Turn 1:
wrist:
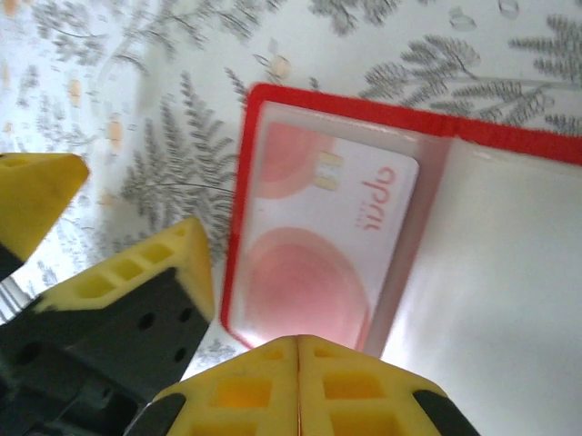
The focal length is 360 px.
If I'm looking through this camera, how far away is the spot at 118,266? 11.8 centimetres from the camera.
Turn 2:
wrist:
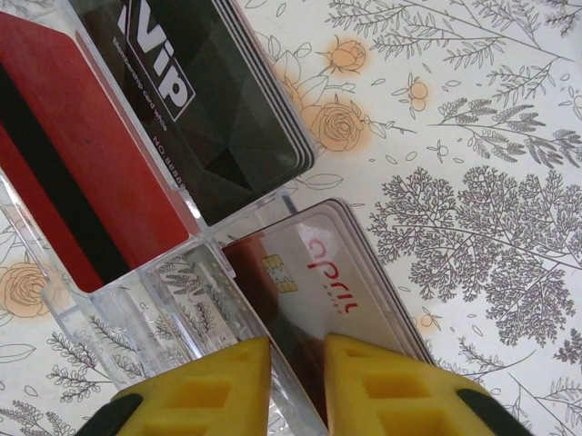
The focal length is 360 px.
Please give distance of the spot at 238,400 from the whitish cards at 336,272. About 3.3 centimetres.
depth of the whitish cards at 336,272 Looks like 8.0 centimetres.
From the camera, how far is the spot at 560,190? 21.5 centimetres from the camera.
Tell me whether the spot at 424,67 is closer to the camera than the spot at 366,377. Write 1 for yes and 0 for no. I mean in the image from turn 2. 0
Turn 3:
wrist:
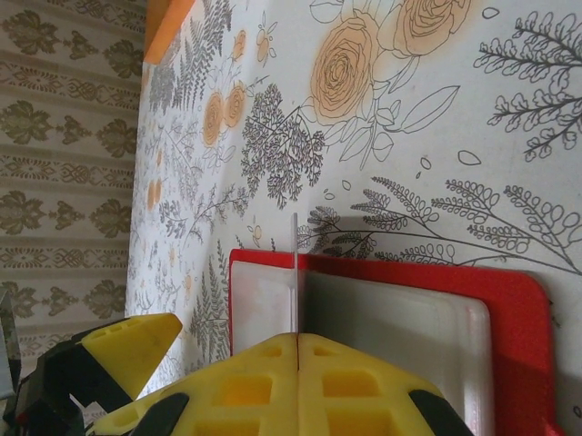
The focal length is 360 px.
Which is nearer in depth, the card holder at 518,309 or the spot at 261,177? The card holder at 518,309 sits closer.
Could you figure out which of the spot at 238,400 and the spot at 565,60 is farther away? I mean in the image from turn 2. The spot at 565,60 is the farther one.
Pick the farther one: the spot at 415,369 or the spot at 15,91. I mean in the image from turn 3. The spot at 15,91 is the farther one.
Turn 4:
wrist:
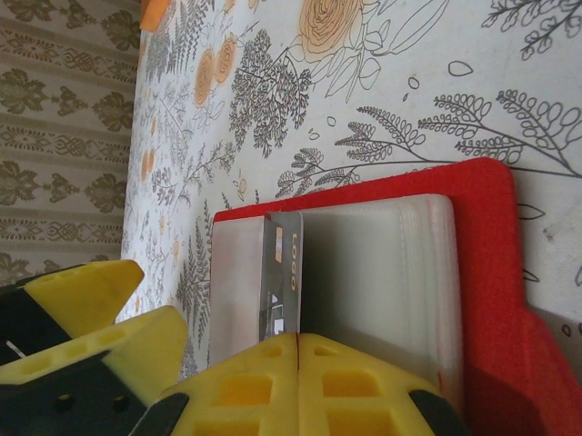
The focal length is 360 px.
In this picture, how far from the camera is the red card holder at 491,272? The depth is 7.0 centimetres.
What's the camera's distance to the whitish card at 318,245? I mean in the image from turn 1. Estimated at 11.8 centimetres.
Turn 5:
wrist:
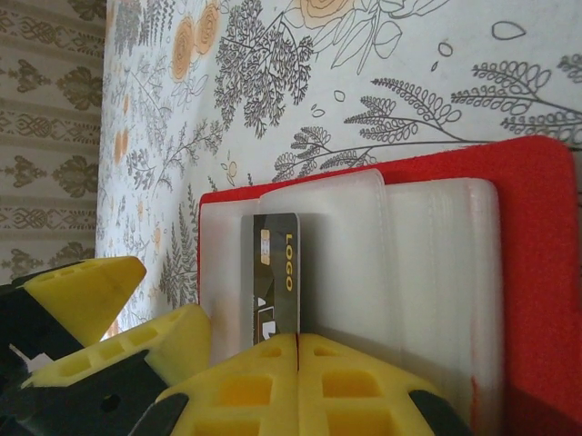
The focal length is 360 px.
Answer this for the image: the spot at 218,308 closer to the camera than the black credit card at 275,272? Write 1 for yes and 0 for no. 0
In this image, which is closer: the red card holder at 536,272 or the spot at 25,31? Closer: the red card holder at 536,272
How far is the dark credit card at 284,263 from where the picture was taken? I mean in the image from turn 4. I'd say 10.9 centimetres.
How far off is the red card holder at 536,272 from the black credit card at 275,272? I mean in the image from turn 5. Around 6.9 centimetres.
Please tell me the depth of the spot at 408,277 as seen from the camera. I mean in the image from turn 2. 19.9 centimetres or so.
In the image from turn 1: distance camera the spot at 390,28 Roughly 10.4 centimetres.
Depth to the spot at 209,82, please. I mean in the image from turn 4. About 24.0 centimetres.
